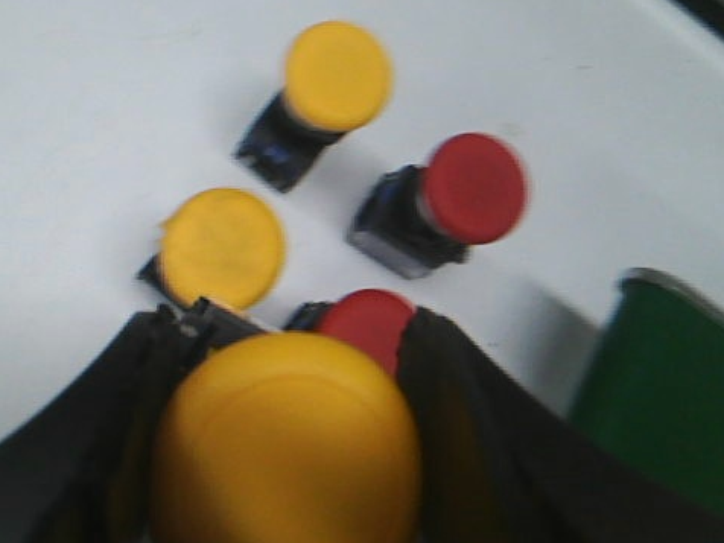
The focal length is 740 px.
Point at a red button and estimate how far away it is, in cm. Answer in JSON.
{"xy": [473, 189], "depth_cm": 24.7}
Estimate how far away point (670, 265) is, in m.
0.349
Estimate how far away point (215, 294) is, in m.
0.217
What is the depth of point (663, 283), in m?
0.262
